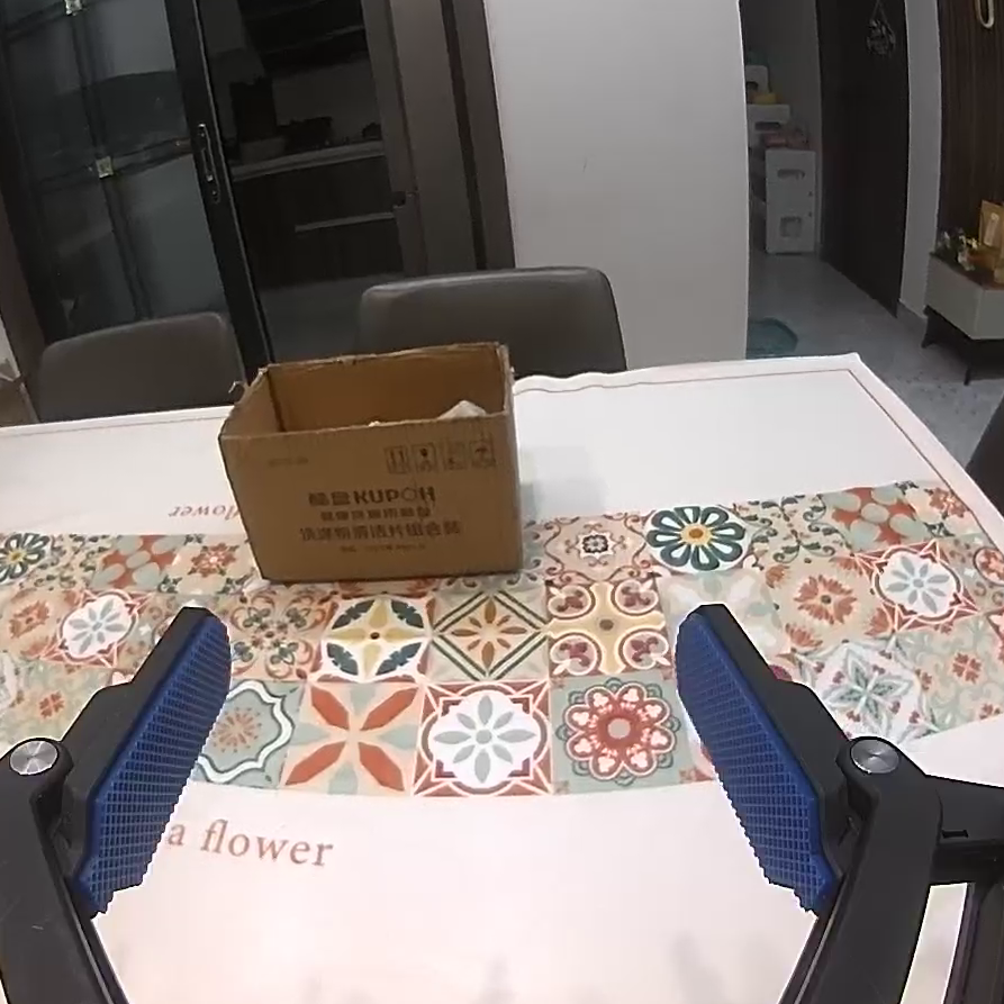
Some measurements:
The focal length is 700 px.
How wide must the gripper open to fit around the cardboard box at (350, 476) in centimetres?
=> 23.0 centimetres.
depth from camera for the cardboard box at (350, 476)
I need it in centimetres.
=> 53.3 centimetres.
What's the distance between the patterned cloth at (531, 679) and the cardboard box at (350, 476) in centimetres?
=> 20.6 centimetres.
